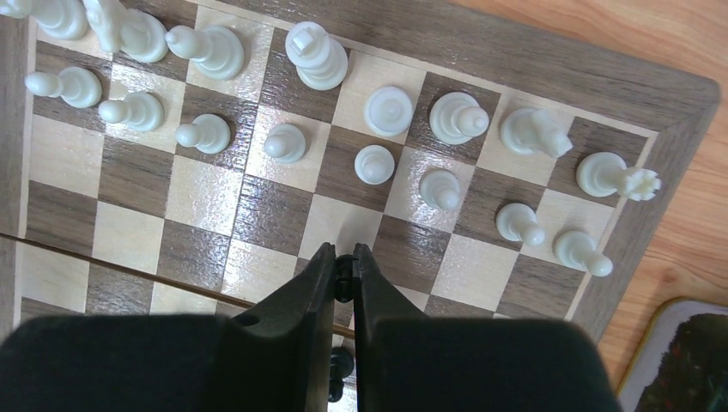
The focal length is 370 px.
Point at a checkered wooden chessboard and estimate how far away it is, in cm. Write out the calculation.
Location: (215, 222)
Opposite edges: (27, 155), (643, 162)
Span in the image = √((643 - 27)² + (162 - 155)²) = 616 px
Physical span ≈ 25.9 cm
Depth = focal length · physical span / span in the image = 370 · 25.9 / 616 = 15.6 cm
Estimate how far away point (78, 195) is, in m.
0.162
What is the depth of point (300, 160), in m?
0.154
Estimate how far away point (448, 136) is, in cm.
14.2
